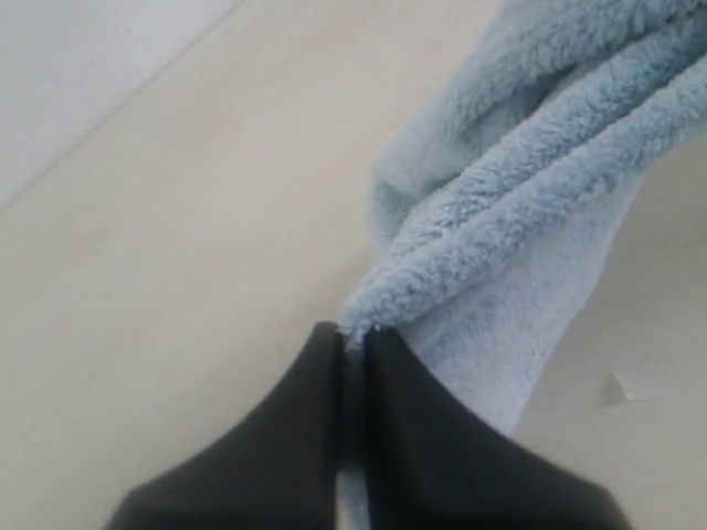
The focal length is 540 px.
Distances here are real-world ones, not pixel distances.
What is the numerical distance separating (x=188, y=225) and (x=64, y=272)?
11.5cm

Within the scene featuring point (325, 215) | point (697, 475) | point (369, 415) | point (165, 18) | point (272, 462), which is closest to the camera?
point (272, 462)

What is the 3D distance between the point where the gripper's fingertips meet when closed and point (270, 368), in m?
0.226

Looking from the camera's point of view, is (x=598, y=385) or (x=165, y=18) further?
(x=165, y=18)

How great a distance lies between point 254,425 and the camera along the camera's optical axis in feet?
0.242

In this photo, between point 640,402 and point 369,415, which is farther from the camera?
point 640,402

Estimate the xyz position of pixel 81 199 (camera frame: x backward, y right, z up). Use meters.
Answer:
(-0.448, -0.221, 0.034)

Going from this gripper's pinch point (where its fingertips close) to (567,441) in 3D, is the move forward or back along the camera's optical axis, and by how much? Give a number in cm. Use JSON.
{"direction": "forward", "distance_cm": 14.3}

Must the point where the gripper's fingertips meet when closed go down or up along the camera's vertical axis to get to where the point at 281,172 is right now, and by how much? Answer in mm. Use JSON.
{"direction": "up", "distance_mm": 79}

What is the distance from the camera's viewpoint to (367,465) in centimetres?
10.4

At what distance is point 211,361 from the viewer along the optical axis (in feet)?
1.153

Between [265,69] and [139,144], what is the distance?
0.121 metres

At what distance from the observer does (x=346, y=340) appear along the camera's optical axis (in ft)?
0.358

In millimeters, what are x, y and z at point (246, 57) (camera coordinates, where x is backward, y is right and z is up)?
(-430, -82, 144)

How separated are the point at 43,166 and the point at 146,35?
14.6 centimetres

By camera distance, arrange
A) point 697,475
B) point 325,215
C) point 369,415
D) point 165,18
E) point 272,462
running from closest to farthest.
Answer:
point 272,462 → point 369,415 → point 697,475 → point 325,215 → point 165,18

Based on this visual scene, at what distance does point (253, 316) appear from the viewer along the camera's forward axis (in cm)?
35.1

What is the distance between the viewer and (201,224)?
0.392 metres

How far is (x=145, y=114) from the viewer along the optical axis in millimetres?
453

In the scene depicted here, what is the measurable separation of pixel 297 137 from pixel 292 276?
103mm

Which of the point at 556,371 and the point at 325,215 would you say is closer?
the point at 556,371

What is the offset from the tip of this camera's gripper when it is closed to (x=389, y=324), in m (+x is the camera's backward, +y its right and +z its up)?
(-0.001, 0.007, 0.013)

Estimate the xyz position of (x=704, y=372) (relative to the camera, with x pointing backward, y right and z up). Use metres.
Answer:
(-0.251, 0.162, -0.061)

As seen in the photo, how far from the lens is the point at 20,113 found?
16.93 inches

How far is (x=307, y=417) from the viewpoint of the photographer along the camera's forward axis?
7.6 cm

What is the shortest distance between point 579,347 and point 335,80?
23.9 centimetres

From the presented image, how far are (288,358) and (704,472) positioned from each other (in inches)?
8.48
